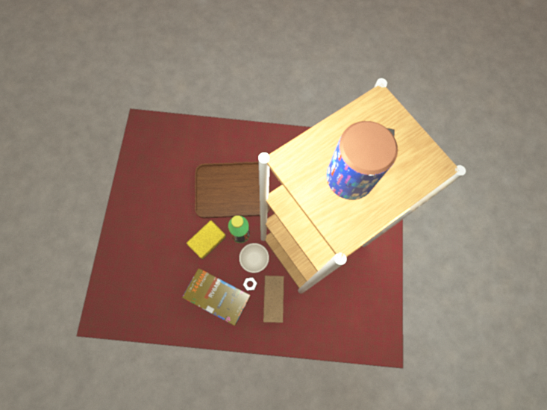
Input: Of the tray near (x=227, y=190) and the point at (x=505, y=189), which is a longer way from the camera?
Output: The point at (x=505, y=189)
Input: What depth would a depth sensor at the camera report for the box near (x=216, y=296)?
Output: 104.5 cm
Input: Say the depth of the bowl near (x=254, y=258).
Output: 111.6 cm
